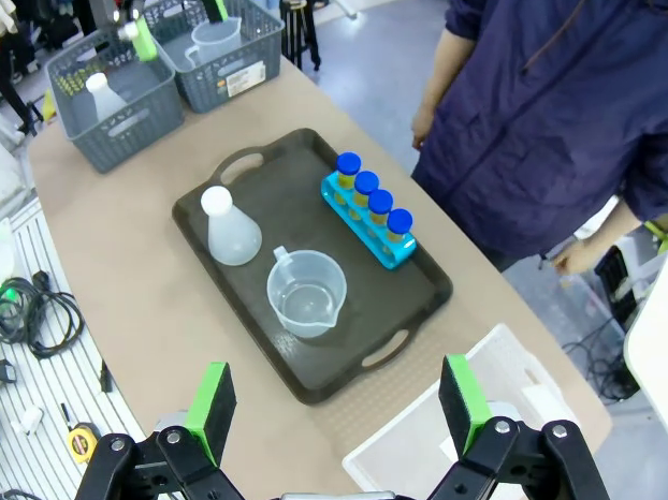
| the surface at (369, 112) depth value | 1908 mm |
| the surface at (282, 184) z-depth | 649 mm |
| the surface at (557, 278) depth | 1606 mm |
